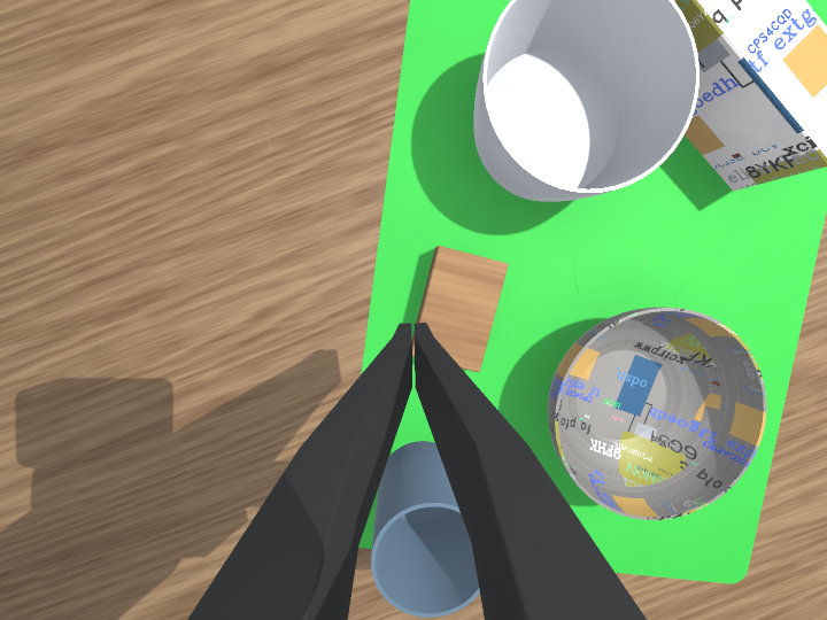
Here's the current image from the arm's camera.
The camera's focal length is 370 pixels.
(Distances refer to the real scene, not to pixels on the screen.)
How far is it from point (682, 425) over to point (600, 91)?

209 millimetres

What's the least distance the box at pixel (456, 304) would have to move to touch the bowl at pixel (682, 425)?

40 millimetres

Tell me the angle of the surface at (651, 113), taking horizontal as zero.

82 deg

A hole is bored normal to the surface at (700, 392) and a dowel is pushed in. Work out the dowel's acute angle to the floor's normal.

36 deg

